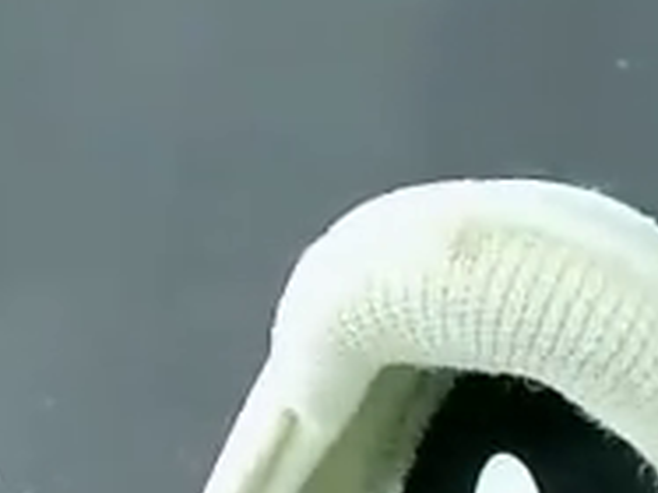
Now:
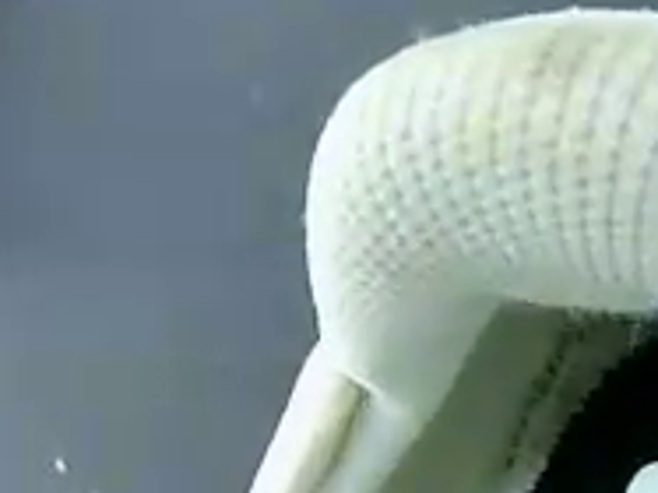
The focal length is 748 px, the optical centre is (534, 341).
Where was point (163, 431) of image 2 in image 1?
[91, 439]
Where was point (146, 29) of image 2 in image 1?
[58, 60]
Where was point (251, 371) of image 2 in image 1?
[169, 382]
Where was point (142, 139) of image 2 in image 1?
[59, 167]
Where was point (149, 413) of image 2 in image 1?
[77, 423]
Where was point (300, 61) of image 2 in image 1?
[204, 95]
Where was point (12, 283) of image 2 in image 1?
out of view
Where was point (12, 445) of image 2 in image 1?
out of view
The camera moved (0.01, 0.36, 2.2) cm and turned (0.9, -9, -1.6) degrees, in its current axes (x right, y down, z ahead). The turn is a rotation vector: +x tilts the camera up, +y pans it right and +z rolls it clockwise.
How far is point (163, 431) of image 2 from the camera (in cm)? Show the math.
In image 1: (91, 439)
Lens distortion: too large to triangulate
Estimated depth ≈ 15.4 cm
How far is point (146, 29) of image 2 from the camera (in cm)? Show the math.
In image 1: (58, 60)
Lens distortion: too large to triangulate
Estimated depth ≈ 17.7 cm
